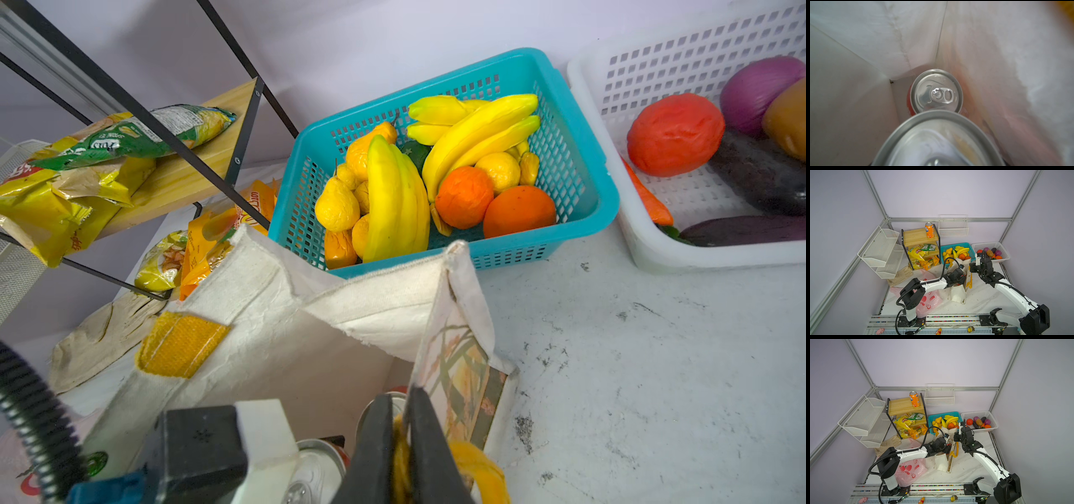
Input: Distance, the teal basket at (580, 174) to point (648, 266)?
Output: ~0.113 m
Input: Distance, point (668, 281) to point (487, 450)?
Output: ~0.234 m
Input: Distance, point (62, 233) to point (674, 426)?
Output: ~0.598 m
